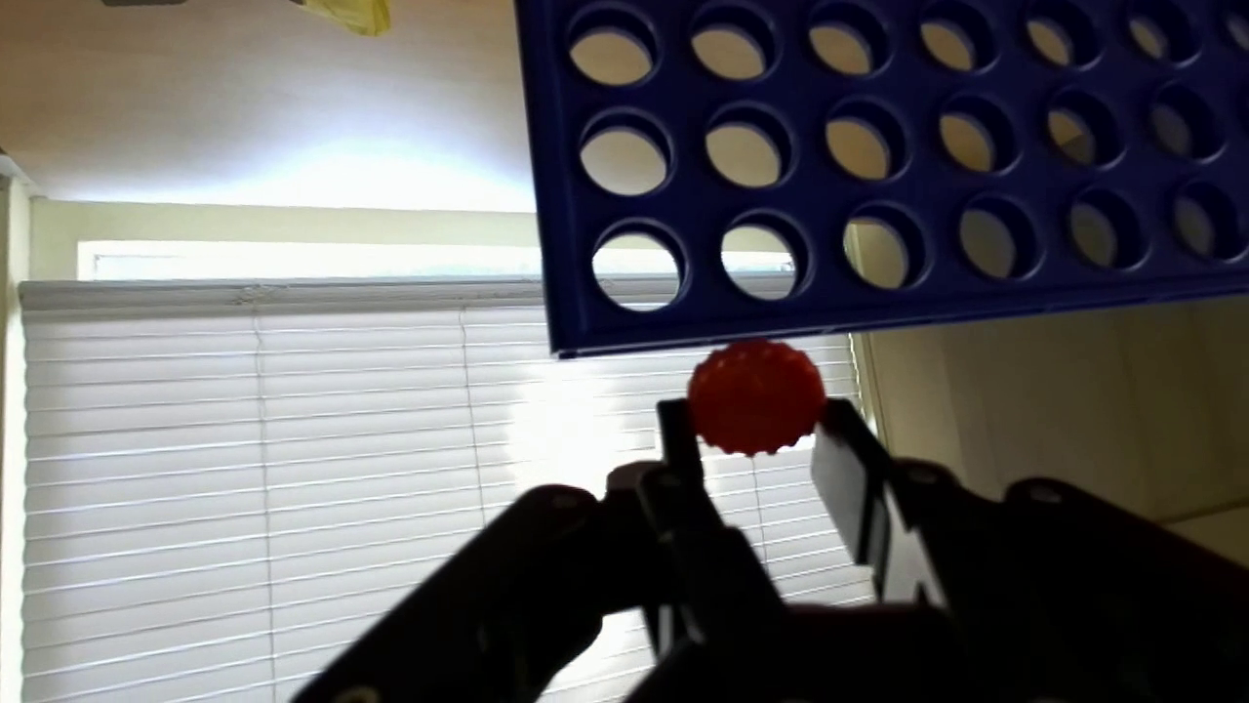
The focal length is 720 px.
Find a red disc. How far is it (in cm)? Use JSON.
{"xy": [756, 384], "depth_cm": 15.5}
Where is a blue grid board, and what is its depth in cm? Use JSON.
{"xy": [1116, 81], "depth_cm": 22.0}
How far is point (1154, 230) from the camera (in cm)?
21.3
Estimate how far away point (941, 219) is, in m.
0.21
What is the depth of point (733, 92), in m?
0.20
